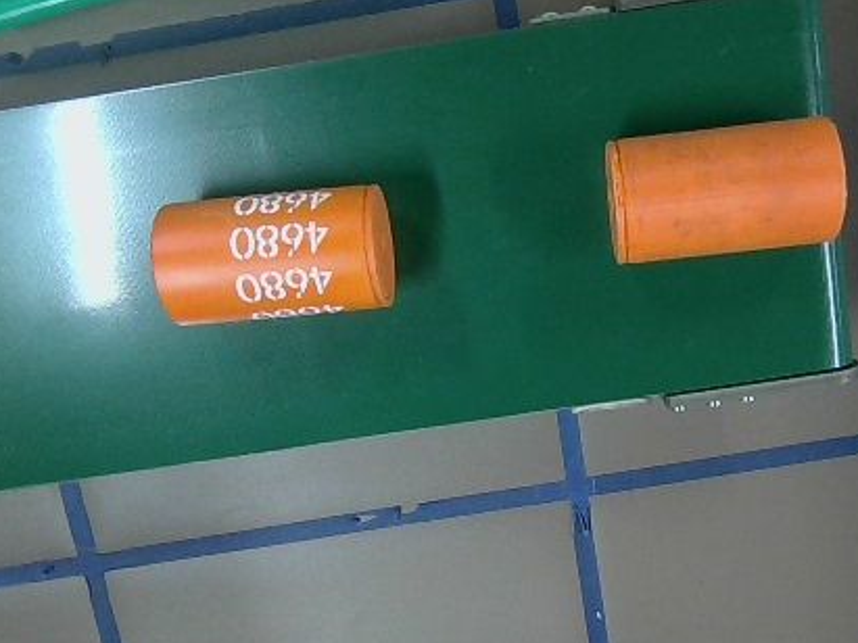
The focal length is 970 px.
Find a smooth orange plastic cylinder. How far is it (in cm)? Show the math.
Location: (752, 186)
Endpoints: (610, 203), (845, 177)
Span in the image = √((845 − 610)² + (203 − 177)²) = 236 px
True span ≈ 8.4 cm
Distance = focal length × true span ÷ span in the image = 970 × 8.4 ÷ 236 = 34.5 cm
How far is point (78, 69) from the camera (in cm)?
43.4
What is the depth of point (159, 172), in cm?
37.7
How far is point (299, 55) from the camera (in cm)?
43.4
